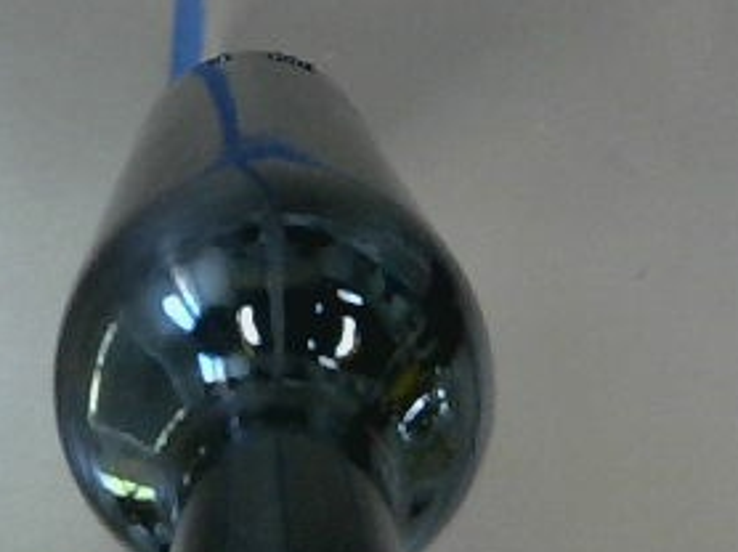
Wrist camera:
range to pixel (388, 216): 20.4 centimeters.
closer to camera (pixel (322, 423) vs pixel (704, 433)): Pixel (322, 423).
pixel (14, 497) z-depth: 41.5 centimeters.
lens-to-pixel (237, 341) distance: 18.4 centimeters.
depth of pixel (240, 78): 31.4 centimeters.
pixel (399, 155) depth (from camera): 39.7 centimeters.
